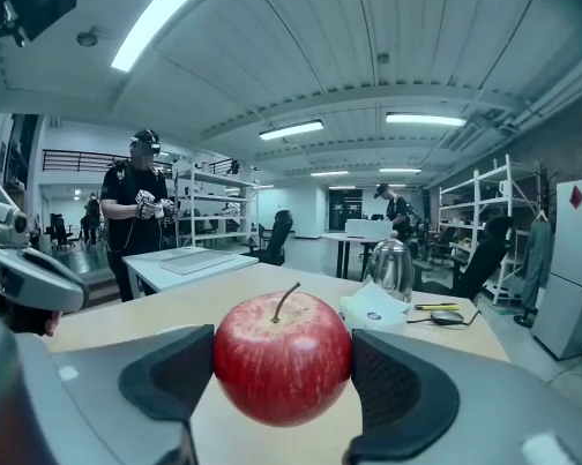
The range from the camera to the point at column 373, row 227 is 2.20 m.
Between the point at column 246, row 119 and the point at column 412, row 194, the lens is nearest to the point at column 246, row 119.
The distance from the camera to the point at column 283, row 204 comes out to 5.54 m.
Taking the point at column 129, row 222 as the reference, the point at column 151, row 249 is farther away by 0.20 m.
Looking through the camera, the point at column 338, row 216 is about 5.23 m away.
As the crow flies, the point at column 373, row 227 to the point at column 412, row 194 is 3.73 m.
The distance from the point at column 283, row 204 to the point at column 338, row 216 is 1.77 m.
